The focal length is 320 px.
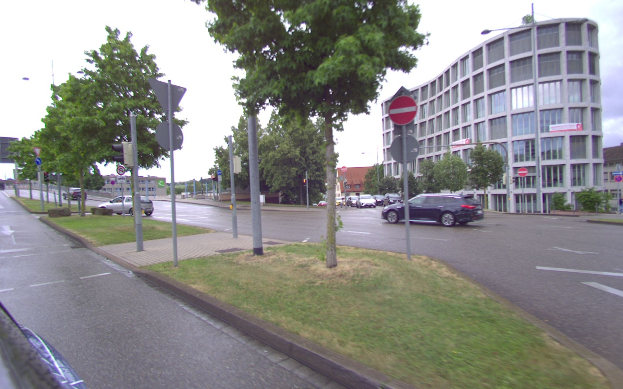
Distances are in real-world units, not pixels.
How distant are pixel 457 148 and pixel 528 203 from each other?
1420 cm

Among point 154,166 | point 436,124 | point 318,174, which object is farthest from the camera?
point 436,124

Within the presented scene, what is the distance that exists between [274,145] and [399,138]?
4613cm

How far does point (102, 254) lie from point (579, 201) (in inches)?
1768

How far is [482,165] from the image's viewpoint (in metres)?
28.9

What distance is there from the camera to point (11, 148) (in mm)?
39195

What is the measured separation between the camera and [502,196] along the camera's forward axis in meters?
46.9

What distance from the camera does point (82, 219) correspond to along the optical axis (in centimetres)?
1835

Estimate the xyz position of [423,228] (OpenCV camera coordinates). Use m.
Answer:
(5.14, 1.47, 14.17)

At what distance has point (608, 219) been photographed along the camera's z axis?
588 inches

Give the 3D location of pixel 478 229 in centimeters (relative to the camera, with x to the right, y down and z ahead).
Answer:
(699, 142, 1318)

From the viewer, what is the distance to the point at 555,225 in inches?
535

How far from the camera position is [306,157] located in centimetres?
3546

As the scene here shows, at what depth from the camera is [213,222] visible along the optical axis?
18.7 meters

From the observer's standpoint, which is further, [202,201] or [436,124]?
[436,124]

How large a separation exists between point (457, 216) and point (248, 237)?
8.90 m

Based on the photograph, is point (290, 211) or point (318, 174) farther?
point (318, 174)

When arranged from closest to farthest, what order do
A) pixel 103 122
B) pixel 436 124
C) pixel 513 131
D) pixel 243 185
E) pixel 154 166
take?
pixel 103 122 → pixel 154 166 → pixel 243 185 → pixel 513 131 → pixel 436 124

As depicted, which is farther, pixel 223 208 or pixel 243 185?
pixel 243 185

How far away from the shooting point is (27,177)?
39.9 metres

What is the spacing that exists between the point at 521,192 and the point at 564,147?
24.6 ft

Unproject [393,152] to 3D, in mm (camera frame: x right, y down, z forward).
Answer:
(20055, -9064, 74520)

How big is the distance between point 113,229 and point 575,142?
2073 inches
